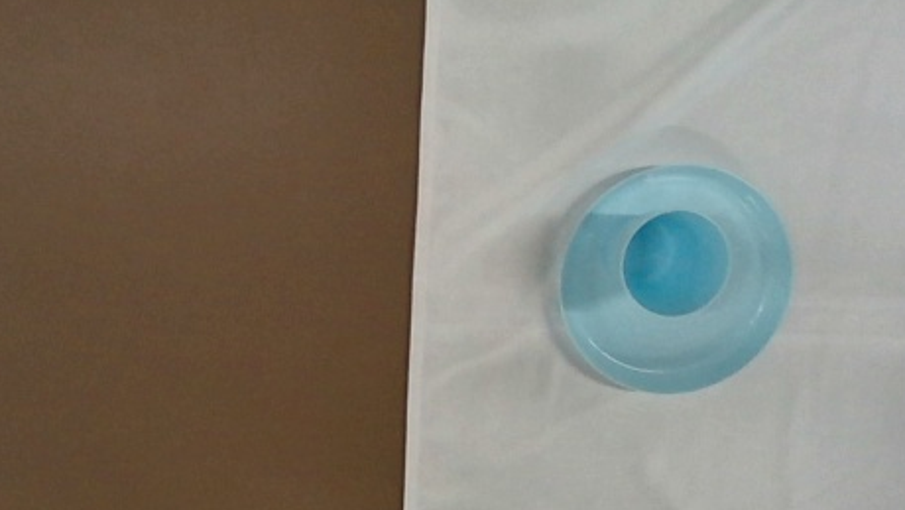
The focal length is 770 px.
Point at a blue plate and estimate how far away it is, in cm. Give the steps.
Location: (675, 266)
Edge pixels: (559, 279), (789, 279)
Size in the image = 789 - 559 = 230 px
Real size ≈ 18.6 cm
Distance = focal length * real size / size in the image = 770 * 18.6 / 230 = 62.3 cm
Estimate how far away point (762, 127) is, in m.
0.59
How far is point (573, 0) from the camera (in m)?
0.58
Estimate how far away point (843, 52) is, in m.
0.58
